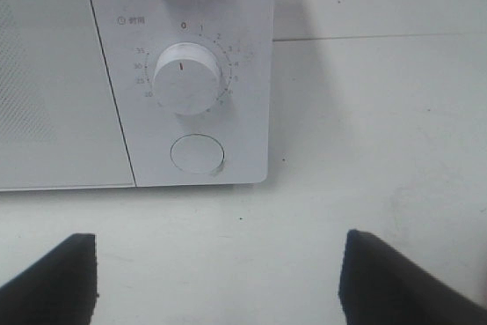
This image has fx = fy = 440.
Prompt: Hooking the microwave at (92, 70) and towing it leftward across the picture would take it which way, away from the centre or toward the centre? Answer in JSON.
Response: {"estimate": "away from the centre"}

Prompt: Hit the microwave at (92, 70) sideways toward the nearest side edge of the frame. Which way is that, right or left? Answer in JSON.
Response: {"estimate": "left"}

